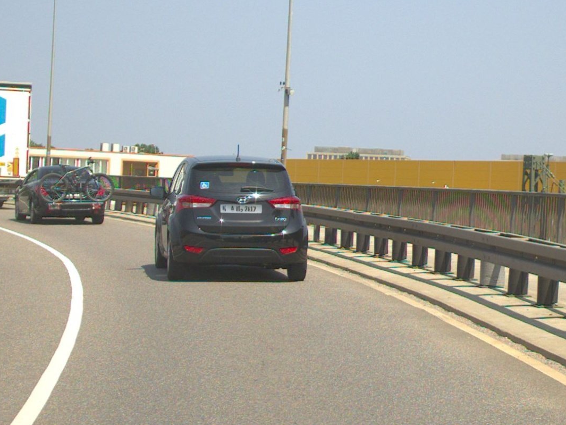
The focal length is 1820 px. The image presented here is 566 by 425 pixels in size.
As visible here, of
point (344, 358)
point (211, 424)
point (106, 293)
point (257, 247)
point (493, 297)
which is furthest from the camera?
point (257, 247)

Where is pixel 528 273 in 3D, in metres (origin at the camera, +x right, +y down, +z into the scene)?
(2.58, 0.64, 19.13)

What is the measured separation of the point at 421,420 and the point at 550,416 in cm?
78

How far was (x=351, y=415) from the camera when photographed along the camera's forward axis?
1082 cm

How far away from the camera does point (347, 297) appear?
64.4 ft

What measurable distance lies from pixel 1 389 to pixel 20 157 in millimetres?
45211

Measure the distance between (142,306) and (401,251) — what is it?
29.5 feet

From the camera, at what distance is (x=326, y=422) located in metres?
10.5

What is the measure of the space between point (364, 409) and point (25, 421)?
205cm

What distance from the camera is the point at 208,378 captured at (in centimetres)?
1254

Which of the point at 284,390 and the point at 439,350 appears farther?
the point at 439,350

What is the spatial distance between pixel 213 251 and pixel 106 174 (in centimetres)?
2117

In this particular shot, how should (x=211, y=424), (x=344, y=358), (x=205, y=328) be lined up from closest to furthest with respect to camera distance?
1. (x=211, y=424)
2. (x=344, y=358)
3. (x=205, y=328)

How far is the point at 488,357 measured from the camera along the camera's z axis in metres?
14.1

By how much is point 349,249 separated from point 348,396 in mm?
16185

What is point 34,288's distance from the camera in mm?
20755

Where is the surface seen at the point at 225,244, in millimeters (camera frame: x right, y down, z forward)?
(-704, 390, 22191)

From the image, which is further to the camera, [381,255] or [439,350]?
[381,255]

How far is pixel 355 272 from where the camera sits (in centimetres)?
2387

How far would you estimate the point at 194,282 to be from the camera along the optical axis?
71.3 ft

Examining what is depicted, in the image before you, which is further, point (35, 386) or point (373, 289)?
point (373, 289)

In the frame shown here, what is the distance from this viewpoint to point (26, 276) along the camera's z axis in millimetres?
22581

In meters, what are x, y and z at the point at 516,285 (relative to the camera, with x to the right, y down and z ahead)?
(2.58, 0.81, 20.01)
